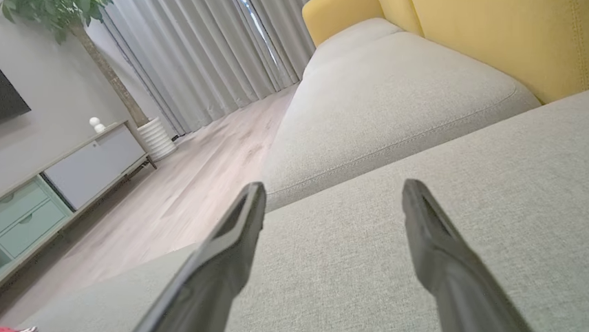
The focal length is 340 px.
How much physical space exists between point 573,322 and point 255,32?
3.772m

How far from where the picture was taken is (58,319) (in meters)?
0.515

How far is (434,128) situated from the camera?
1.818 ft

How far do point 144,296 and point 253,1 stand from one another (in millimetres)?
3546

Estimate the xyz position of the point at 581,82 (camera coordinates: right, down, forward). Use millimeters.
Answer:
(436, -128, 469)

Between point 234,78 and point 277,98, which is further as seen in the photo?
point 234,78

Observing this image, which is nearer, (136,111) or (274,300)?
(274,300)

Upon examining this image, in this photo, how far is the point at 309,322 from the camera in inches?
10.14

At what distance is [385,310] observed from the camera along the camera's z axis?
23.4 cm

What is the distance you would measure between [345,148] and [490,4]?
1.347 feet

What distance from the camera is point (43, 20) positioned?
2991mm

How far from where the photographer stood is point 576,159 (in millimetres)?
271

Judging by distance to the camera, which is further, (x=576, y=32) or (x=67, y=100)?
(x=67, y=100)

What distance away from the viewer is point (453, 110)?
0.554 m

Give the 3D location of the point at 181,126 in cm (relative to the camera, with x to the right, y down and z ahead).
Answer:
(-131.3, -46.5, 413.9)

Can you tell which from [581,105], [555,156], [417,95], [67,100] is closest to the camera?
[555,156]

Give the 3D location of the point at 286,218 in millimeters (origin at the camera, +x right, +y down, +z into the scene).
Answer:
(-10, 67, 440)

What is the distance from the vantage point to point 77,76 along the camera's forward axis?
319.8cm

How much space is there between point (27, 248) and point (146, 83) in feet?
7.931

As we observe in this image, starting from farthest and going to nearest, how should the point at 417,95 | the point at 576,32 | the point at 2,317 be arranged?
the point at 2,317 → the point at 417,95 → the point at 576,32

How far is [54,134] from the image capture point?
2784 mm

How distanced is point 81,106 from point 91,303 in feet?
10.239

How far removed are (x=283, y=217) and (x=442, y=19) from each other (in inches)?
36.97
